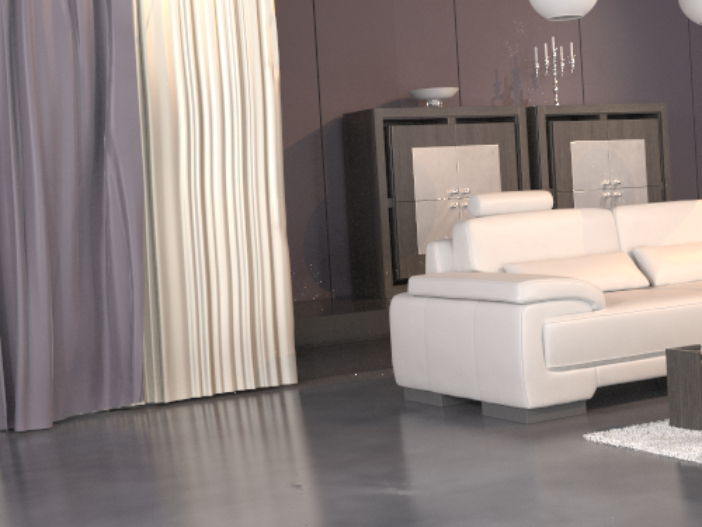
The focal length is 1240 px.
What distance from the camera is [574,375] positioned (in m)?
4.64

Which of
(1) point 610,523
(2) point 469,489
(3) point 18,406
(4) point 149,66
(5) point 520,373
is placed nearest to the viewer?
(1) point 610,523

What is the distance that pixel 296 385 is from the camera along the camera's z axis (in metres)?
5.93

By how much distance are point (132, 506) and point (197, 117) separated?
7.81 ft

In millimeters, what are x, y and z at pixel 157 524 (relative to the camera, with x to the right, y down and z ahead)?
(-531, 718, 3450)

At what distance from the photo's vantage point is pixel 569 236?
5.46 meters

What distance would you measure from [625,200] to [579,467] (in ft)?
14.2

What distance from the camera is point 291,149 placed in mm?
7177

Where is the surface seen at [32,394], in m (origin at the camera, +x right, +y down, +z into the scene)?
(-1.30, 0.53, 5.11)

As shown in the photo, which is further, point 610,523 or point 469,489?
point 469,489

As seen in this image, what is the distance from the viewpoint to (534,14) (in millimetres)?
8034

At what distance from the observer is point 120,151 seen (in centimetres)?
531

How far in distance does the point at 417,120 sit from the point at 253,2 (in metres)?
1.78

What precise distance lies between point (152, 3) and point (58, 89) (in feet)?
2.13

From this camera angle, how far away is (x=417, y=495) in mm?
3598

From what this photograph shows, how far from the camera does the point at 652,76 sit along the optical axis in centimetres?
855

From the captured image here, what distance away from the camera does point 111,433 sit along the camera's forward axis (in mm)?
4948

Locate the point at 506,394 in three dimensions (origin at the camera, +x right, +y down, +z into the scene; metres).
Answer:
(0.58, 0.48, 4.63)

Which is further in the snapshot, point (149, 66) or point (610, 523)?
point (149, 66)

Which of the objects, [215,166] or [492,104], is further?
[492,104]

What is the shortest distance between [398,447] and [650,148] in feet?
14.2

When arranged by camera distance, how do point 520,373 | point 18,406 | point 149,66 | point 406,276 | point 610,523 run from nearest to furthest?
point 610,523, point 520,373, point 18,406, point 149,66, point 406,276

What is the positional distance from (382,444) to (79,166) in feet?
6.13
